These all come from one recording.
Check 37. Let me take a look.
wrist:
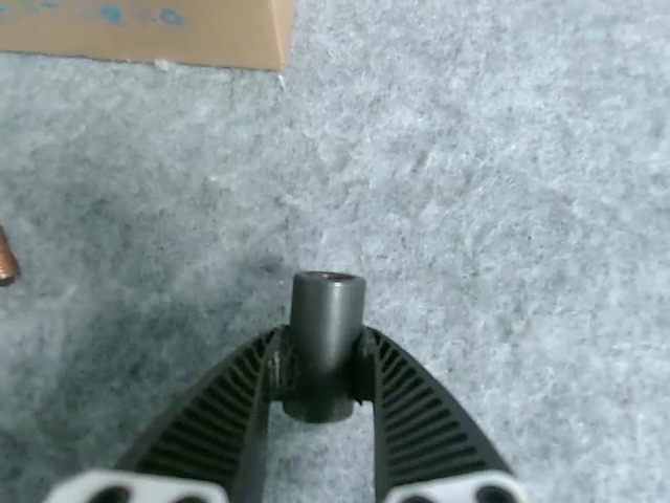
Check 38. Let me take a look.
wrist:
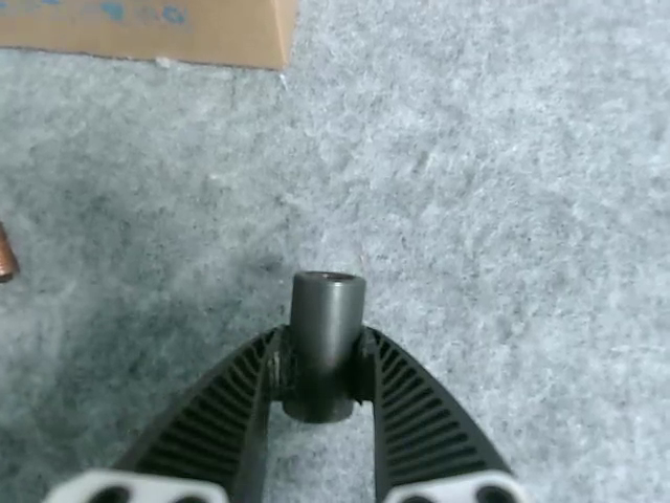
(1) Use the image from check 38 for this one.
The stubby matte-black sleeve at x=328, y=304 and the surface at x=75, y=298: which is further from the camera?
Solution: The surface at x=75, y=298
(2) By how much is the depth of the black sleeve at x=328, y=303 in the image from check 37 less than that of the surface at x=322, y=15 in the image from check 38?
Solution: 8.3 cm
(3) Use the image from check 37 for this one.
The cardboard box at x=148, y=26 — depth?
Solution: 17.7 cm
